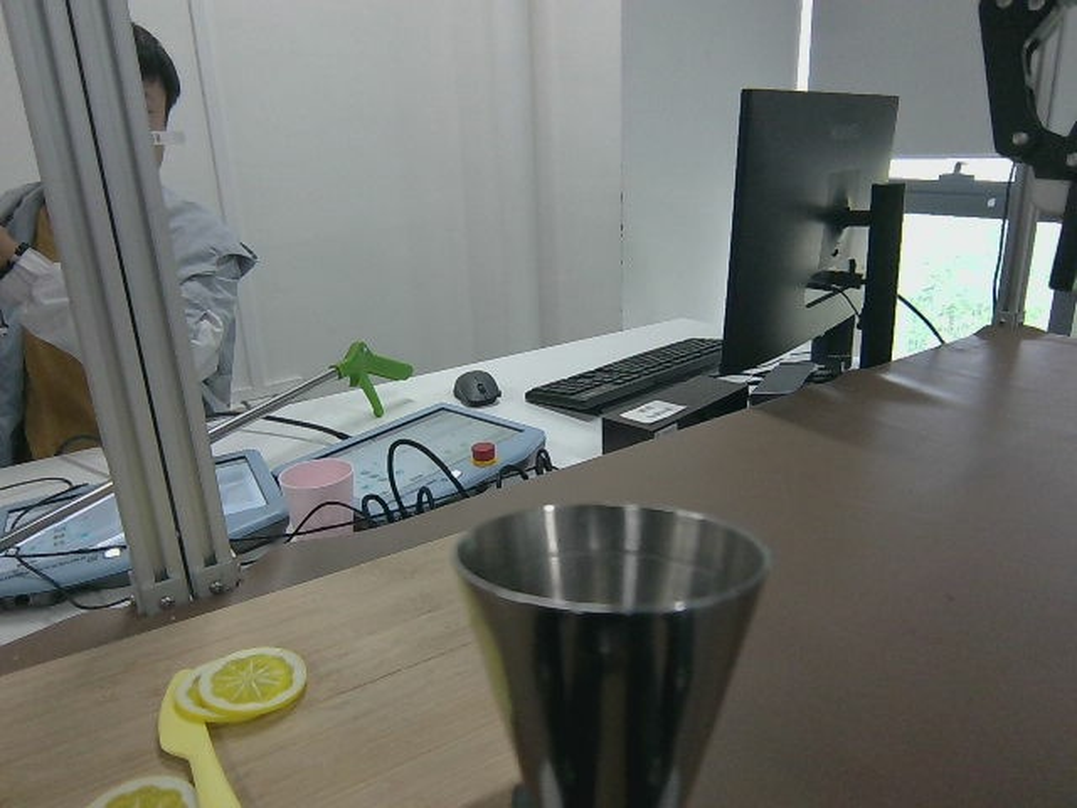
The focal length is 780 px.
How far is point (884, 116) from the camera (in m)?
1.127
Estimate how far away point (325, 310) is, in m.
2.607
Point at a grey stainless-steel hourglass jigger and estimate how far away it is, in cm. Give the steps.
Pixel: (611, 610)
Opposite edges: (485, 656), (736, 656)
Apparent span = 736 - 485 = 251 px
Physical span ≈ 3.6 cm
Depth = focal length · physical span / apparent span = 780 · 3.6 / 251 = 11.2 cm
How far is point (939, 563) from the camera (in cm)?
57.1
